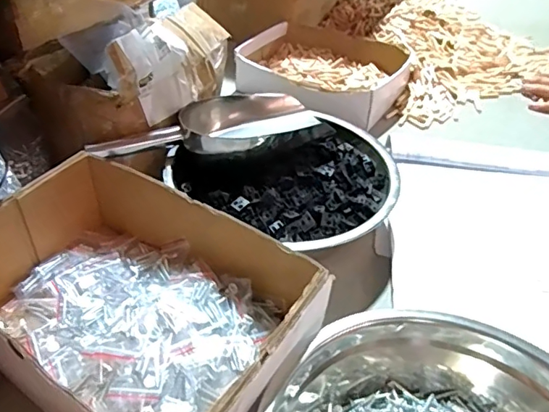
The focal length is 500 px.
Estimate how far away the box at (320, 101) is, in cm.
79.4
